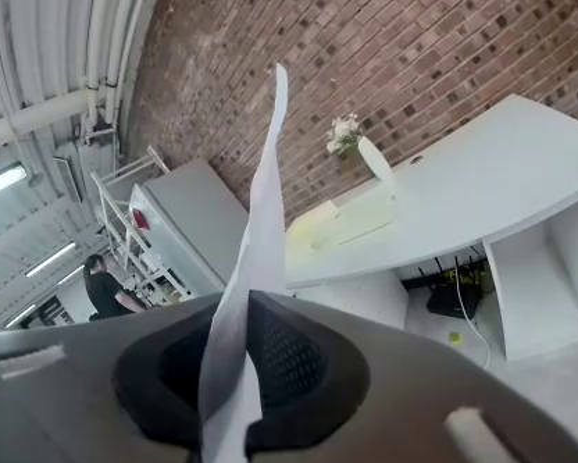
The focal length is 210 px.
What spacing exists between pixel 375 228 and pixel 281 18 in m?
0.995

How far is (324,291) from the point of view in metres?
0.790

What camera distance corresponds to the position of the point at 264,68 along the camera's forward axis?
2.840ft

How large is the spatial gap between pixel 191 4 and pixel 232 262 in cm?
165.0

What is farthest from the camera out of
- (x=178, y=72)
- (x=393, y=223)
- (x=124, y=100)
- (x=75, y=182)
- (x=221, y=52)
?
(x=75, y=182)

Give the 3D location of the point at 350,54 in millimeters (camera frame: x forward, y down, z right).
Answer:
(696, -722, 293)

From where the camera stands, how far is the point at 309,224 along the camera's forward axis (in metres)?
1.066

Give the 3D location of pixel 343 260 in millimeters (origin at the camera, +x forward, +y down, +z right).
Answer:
(652, 90, 168)

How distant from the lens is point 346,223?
827mm

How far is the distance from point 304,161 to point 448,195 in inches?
29.97

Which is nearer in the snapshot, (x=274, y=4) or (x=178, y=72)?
(x=274, y=4)

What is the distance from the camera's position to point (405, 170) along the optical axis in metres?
0.812

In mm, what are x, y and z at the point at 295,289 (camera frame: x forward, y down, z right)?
(881, 243, 28)

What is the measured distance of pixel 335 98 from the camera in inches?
33.23

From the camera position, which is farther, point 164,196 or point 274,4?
point 164,196

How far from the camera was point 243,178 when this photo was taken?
141.1 cm

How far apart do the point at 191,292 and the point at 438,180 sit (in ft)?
5.498

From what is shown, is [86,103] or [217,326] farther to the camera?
[86,103]

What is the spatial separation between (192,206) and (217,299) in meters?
1.251

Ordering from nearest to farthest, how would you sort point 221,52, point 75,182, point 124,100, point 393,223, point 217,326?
point 217,326, point 393,223, point 221,52, point 124,100, point 75,182

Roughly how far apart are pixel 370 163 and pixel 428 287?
2.801 ft

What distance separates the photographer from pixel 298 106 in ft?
3.074

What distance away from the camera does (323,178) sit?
1144 millimetres
